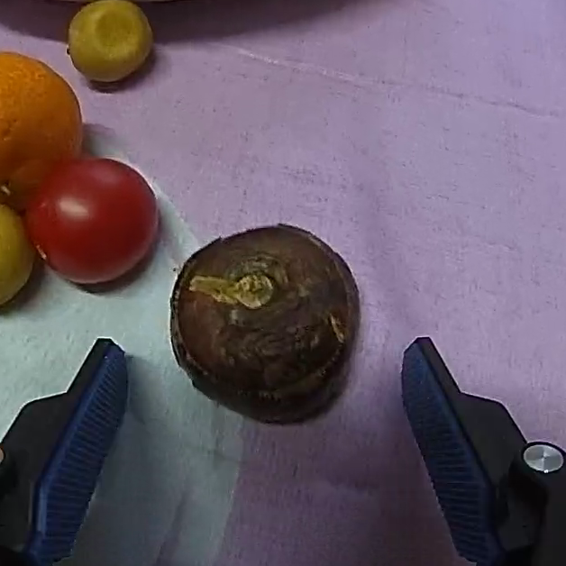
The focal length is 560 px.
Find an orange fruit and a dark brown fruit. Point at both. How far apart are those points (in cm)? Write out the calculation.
Orange fruit: at (0, 116), depth ~ 11.8 cm
Dark brown fruit: at (265, 303), depth ~ 11.2 cm
Offset across the image ~ 7.4 cm
Depth offset = 11.8 - 11.2 = 0.6 cm
Straight-line distance = sqrt(offset across the image**2 + depth offset**2) = sqrt(7.4**2 + 0.6**2) = 7.4 cm
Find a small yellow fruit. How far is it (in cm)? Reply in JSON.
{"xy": [110, 39], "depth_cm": 15.6}
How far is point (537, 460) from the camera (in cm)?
7.3
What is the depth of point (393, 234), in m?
0.145
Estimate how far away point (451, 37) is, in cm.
18.9
